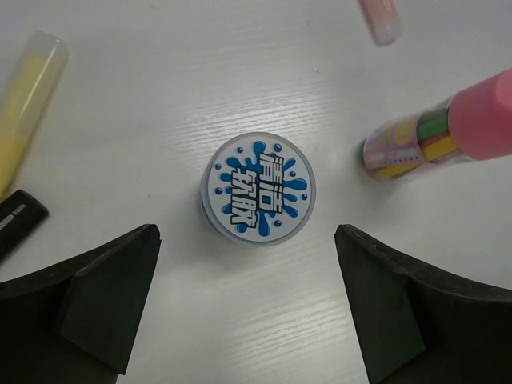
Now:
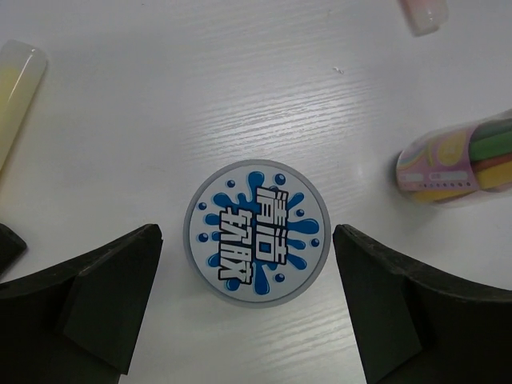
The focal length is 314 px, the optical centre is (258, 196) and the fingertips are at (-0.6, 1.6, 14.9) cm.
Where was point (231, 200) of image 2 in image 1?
[240, 162]
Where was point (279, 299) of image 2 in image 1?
[277, 240]
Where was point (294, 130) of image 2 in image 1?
[281, 118]
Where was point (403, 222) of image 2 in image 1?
[370, 197]
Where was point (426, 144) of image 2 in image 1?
[385, 130]
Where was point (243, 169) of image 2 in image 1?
[249, 139]
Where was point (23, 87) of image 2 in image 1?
[48, 74]
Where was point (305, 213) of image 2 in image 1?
[296, 174]
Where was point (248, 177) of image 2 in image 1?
[253, 145]
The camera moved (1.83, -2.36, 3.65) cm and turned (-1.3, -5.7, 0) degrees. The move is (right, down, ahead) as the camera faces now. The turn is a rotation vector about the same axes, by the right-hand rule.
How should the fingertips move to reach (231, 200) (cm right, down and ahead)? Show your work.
Match in image 1: (240, 162)
Lens distortion: small
Corrected for the turn = (240, 162) rotated by (1.3, 5.7, 0) degrees = (271, 155)
Parallax in y = 155 - 200 = -45 px
Pixels from centre = 155 - 196 = -41 px
Depth = (focal length * move down - pixels from centre * move ahead) / parallax = (314 * (-2.36) - (-41) * 3.65) / (-45) = (-741.04 - (-149.65)) / (-45) = -591.39 / (-45) = 13.1 cm
Right of the camera = (x - centre x) * depth / focal length = (231 - 258) * 13.1 / 314 = -1.1 cm
Down from the camera = (y - centre y) * depth / focal length = (200 - 196) * 13.1 / 314 = 0.2 cm
From the fingertips = (right, down, depth) - fingertips = (-1.1, 0.2, 13.1) - (-0.6, 1.6, 14.9) = (-0.5, -1.4, -1.8) cm
Would the fingertips close on that exact spot? no
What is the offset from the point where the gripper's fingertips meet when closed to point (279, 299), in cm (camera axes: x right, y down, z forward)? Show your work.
Match in image 1: (277, 240)
Lens distortion: small
Corrected for the turn = (277, 240) rotated by (1.3, 5.7, 0) degrees = (309, 233)
Parallax in y = 233 - 299 = -66 px
Pixels from centre = 233 - 196 = 37 px
Depth = (focal length * move down - pixels from centre * move ahead) / parallax = (314 * (-2.36) - 37 * 3.65) / (-66) = (-741.04 - 135.05) / (-66) = -876.09 / (-66) = 13.3 cm
Right of the camera = (x - centre x) * depth / focal length = (279 - 258) * 13.3 / 314 = 0.9 cm
Down from the camera = (y - centre y) * depth / focal length = (299 - 196) * 13.3 / 314 = 4.4 cm
From the fingertips = (right, down, depth) - fingertips = (0.9, 4.4, 13.3) - (-0.6, 1.6, 14.9) = (1.5, 2.8, -1.6) cm
Would the fingertips close on that exact spot? maybe
